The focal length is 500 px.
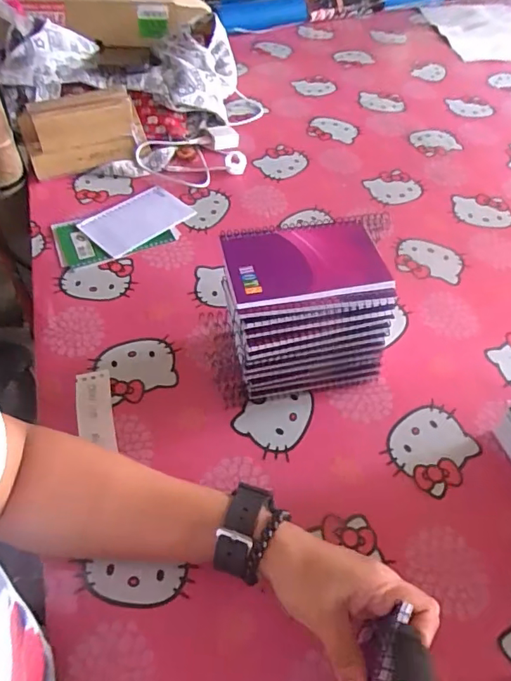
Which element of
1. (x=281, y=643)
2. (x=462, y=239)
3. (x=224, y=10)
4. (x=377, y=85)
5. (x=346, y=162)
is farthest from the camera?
(x=224, y=10)

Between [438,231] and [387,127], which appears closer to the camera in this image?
[438,231]

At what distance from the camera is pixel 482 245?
2.100ft

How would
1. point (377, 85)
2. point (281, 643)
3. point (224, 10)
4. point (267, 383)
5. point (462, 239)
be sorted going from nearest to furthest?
point (281, 643) < point (267, 383) < point (462, 239) < point (377, 85) < point (224, 10)

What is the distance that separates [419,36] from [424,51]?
0.289ft

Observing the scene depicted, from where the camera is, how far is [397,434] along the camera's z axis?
46.5 cm

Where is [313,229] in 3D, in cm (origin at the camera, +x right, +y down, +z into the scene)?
(5.1, -9.8, 44.2)

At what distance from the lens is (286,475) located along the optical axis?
1.435ft

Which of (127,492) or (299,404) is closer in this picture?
(127,492)

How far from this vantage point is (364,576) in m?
0.316

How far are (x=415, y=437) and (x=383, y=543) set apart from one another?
107 mm

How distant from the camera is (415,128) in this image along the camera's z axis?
0.806 meters

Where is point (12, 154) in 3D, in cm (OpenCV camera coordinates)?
(-31.1, -23.9, 64.3)

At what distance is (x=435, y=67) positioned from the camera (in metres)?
0.963

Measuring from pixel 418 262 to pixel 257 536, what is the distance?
408mm

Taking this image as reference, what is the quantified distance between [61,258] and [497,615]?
55.9 centimetres

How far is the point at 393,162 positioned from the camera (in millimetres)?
743

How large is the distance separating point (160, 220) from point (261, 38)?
2.075ft

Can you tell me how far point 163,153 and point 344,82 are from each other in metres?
0.394

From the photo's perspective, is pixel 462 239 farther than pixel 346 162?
No

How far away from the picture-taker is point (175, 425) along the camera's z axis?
464mm

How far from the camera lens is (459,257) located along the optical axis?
0.623 m

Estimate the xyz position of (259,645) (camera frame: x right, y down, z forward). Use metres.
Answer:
(0.003, 0.217, 0.357)
